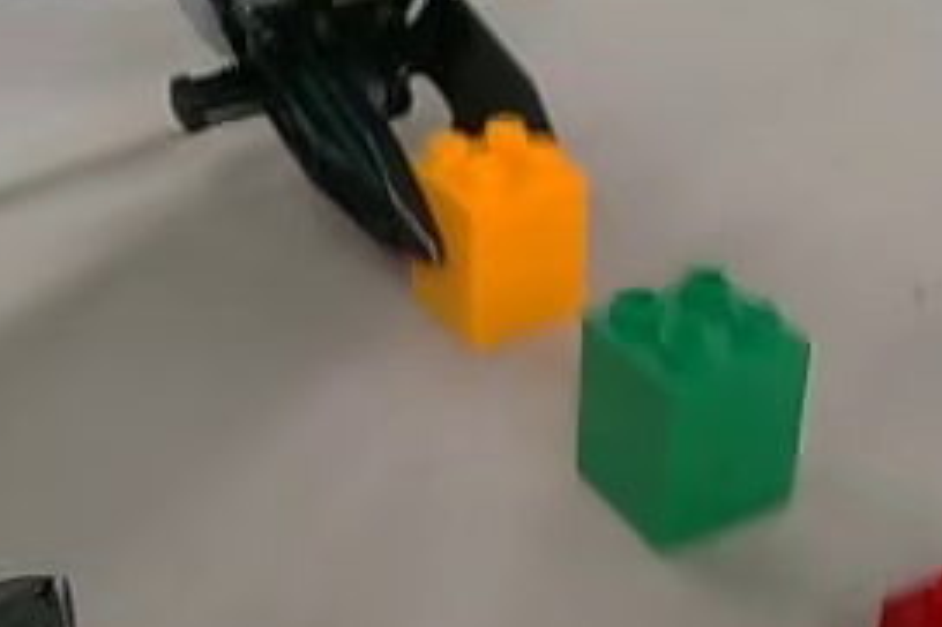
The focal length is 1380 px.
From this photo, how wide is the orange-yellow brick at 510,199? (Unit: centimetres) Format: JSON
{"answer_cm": 3.4}

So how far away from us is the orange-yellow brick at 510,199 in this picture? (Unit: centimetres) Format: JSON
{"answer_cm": 30.0}

